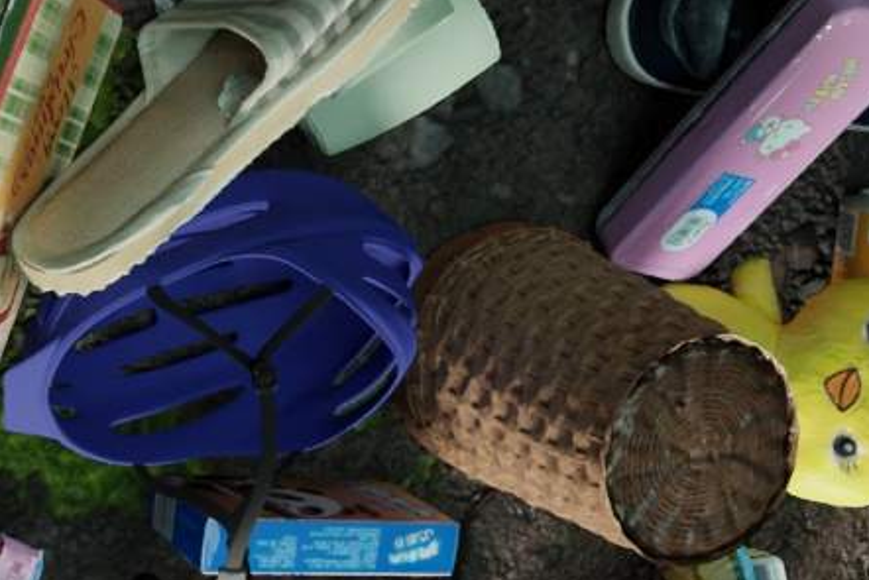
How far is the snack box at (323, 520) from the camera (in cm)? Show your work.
Endpoints: (150, 522), (459, 530)
True size ≈ 17.1 cm
Size in pixels = √((459 - 150)² + (530 - 522)²) = 309 px
Focal length ≈ 1800 px
Distance from the camera = focal length × true size / size in pixels = 1800 × 17.1 / 309 = 99.6 cm
